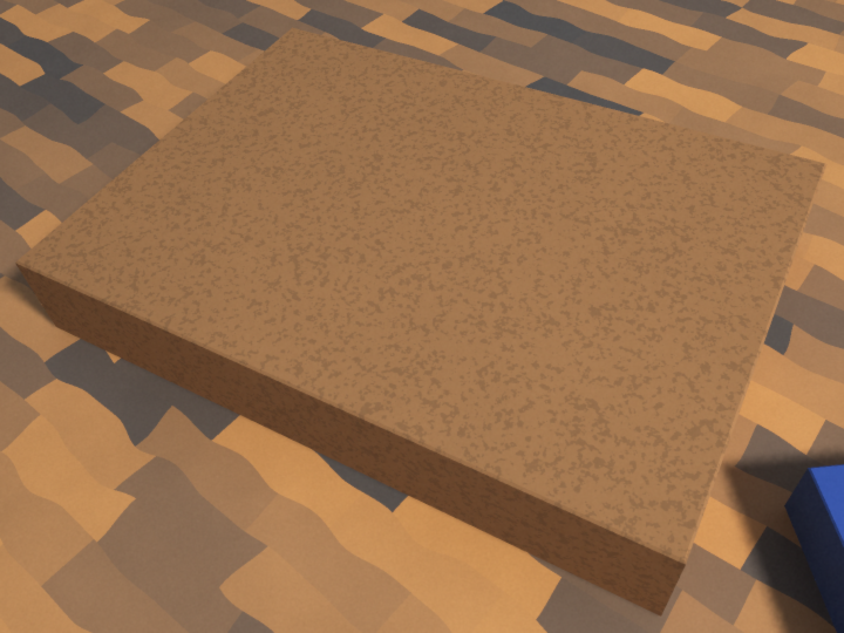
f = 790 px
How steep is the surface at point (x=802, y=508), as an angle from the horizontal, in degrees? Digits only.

90

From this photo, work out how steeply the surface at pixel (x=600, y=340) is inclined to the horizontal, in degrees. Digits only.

0

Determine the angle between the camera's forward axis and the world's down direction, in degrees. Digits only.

41

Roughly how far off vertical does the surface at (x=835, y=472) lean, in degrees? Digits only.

89

